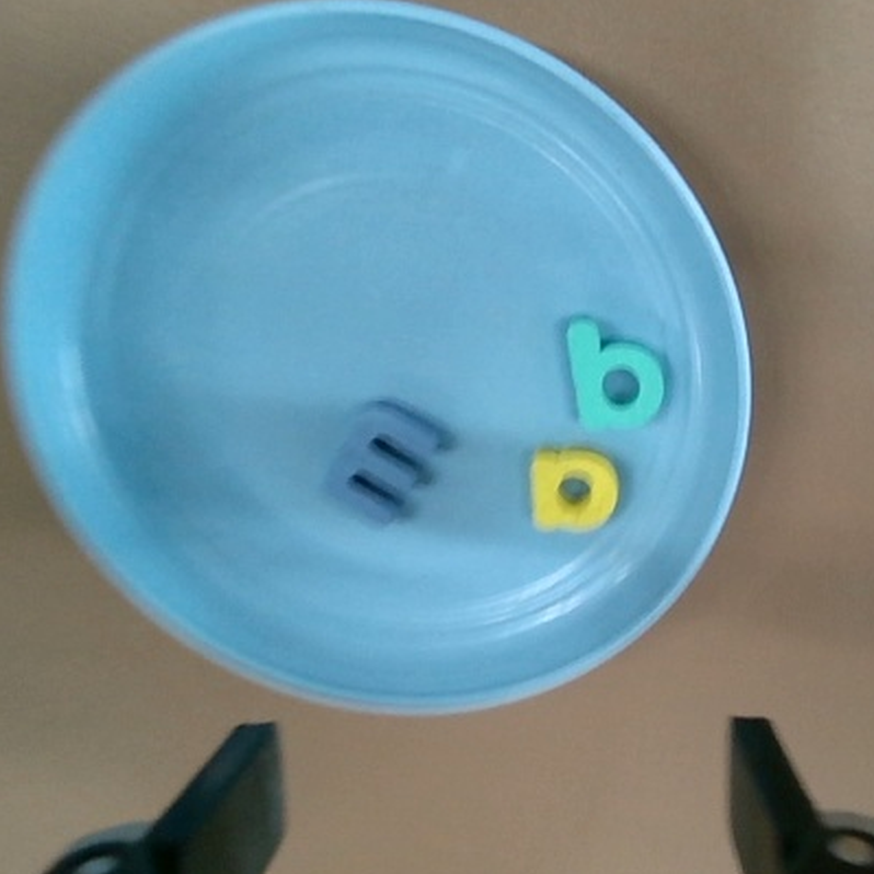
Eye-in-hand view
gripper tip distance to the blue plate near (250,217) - 15.3 cm
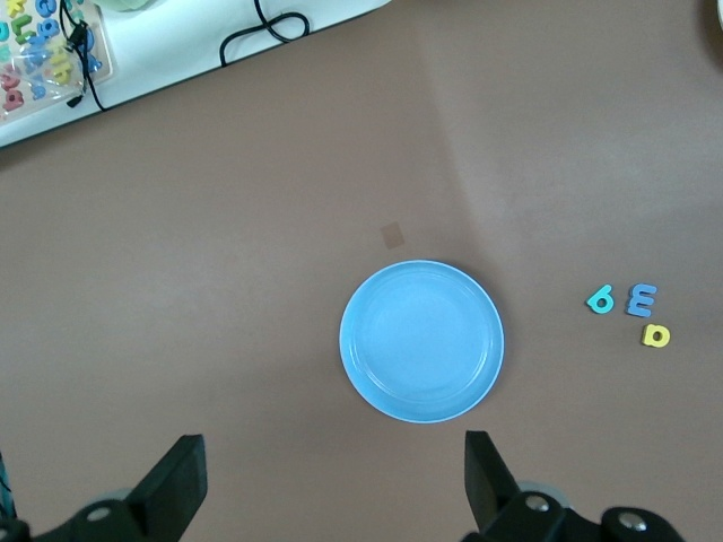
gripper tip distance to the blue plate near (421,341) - 39.0 cm
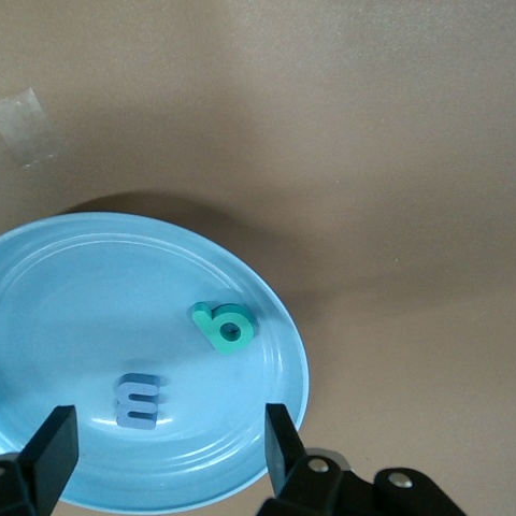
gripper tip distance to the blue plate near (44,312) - 9.8 cm
